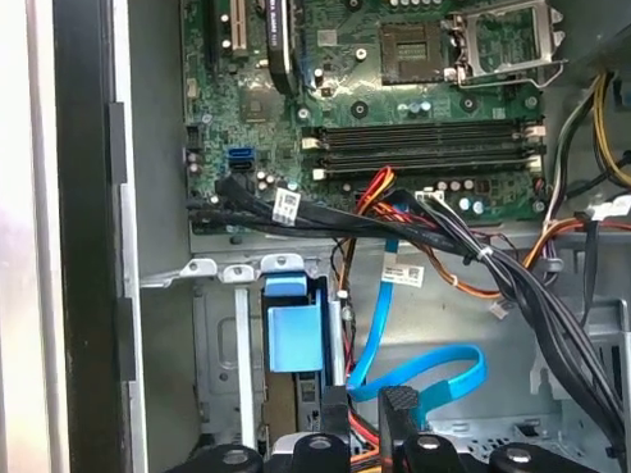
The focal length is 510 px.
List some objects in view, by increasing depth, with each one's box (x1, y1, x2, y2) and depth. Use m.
blue plastic latch: [264, 272, 307, 297], 0.200 m
blue plastic latch: [268, 290, 324, 373], 0.205 m
silver metal bracket: [141, 253, 316, 288], 0.205 m
silver metal bracket: [234, 286, 257, 449], 0.208 m
black cable bundle: [420, 199, 625, 468], 0.244 m
black cable bundle: [188, 176, 465, 255], 0.294 m
blue flat cable: [347, 240, 398, 391], 0.305 m

